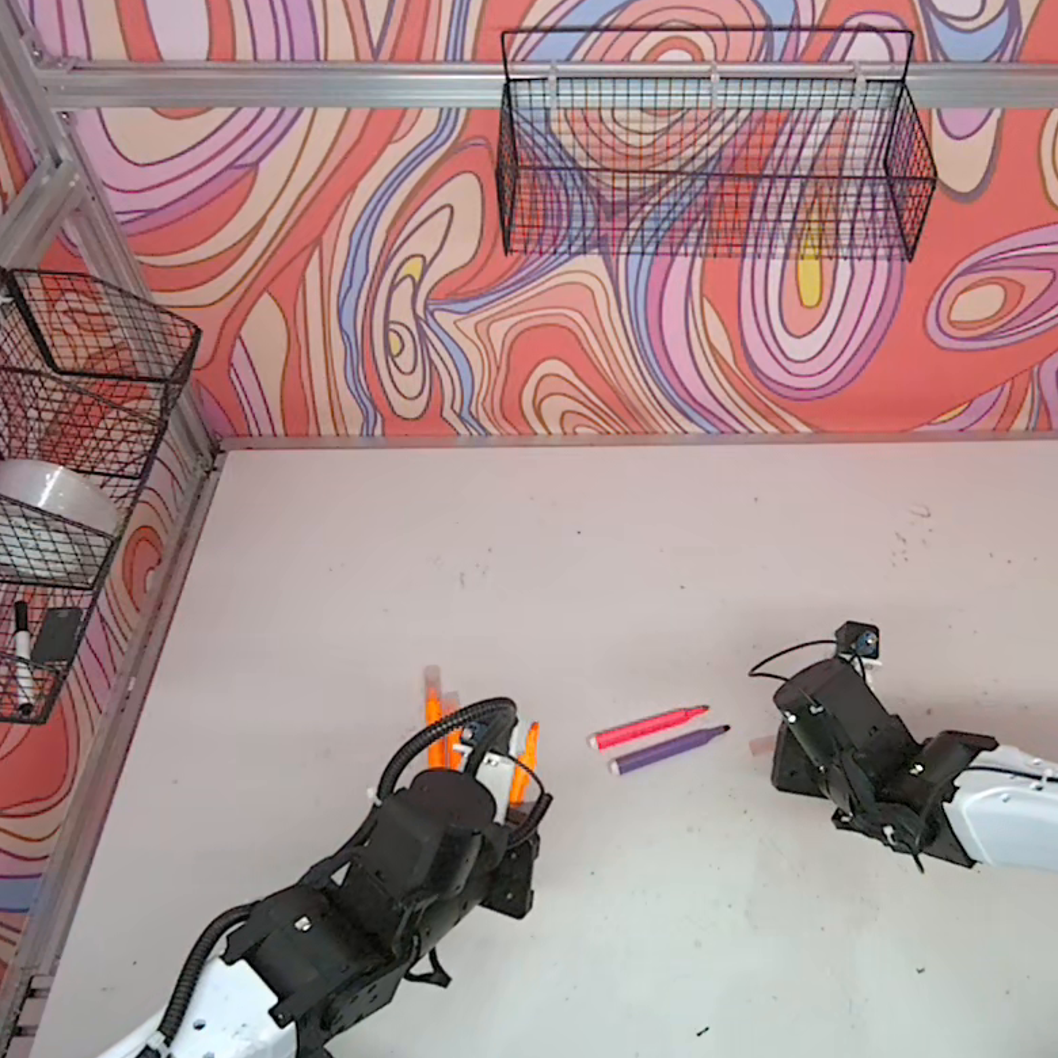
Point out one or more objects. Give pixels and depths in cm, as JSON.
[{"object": "white tape roll", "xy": [52, 498], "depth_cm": 74.7}]
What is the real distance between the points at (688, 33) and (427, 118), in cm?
26.3
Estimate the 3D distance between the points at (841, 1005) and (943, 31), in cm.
87.5
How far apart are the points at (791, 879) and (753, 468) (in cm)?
55.8
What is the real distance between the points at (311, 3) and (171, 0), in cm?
12.0
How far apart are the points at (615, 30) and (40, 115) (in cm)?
53.6
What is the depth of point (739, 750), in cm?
96.1
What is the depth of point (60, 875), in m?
0.925
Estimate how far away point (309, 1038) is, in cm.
55.4
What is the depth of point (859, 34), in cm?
92.9
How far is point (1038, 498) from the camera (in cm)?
120.3
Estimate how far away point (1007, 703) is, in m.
1.011
